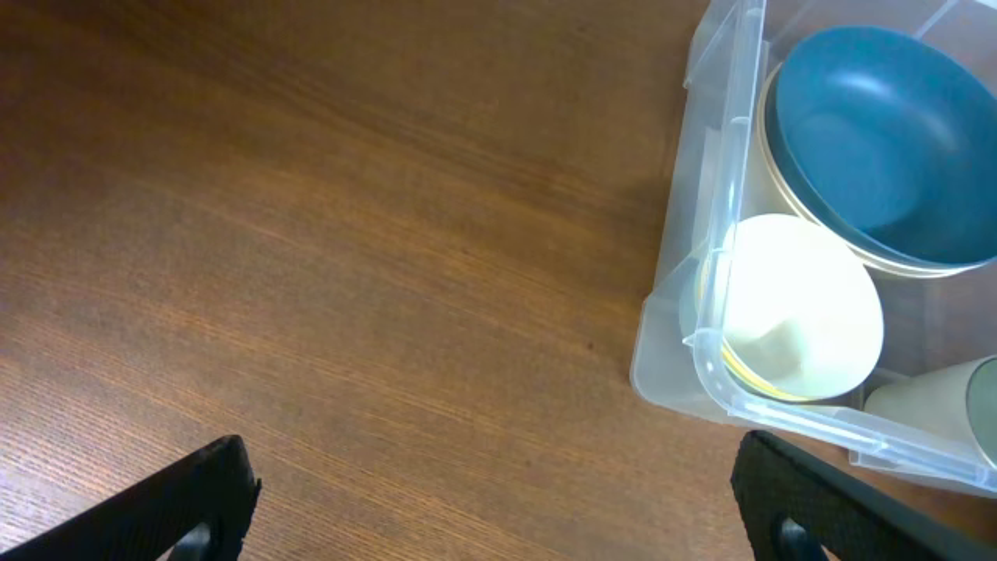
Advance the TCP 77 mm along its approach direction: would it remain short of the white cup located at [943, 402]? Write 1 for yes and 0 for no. 1
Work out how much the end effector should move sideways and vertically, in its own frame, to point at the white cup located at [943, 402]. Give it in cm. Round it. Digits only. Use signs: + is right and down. [27, 13]
